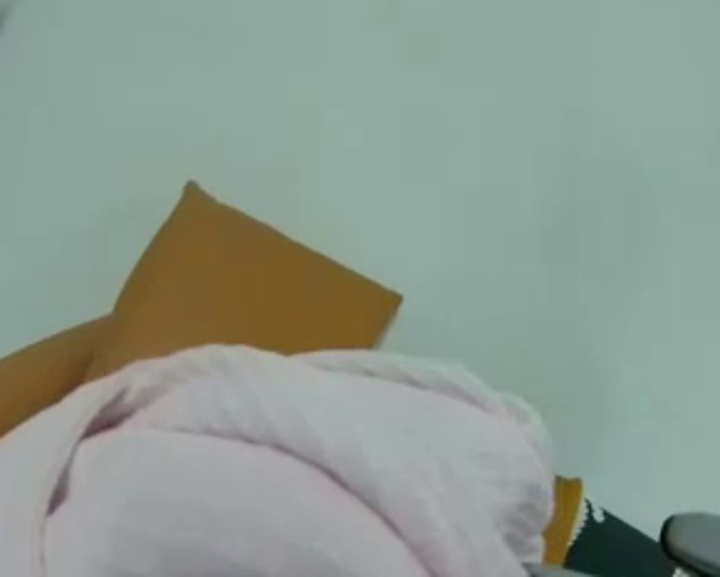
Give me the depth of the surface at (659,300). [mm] ~622 mm
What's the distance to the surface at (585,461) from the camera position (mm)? ~667 mm
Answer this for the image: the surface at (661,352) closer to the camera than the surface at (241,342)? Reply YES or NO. NO
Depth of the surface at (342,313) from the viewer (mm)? ~550 mm
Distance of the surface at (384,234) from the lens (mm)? ~645 mm
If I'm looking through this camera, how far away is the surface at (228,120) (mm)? ~643 mm
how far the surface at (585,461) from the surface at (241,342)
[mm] ~742 mm
